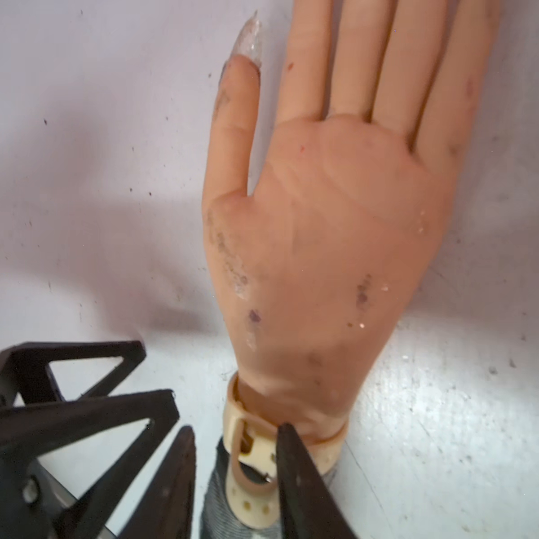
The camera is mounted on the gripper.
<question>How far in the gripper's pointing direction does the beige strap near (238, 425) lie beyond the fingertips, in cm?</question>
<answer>1.8 cm.</answer>
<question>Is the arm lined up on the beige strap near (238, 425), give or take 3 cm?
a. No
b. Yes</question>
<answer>b</answer>
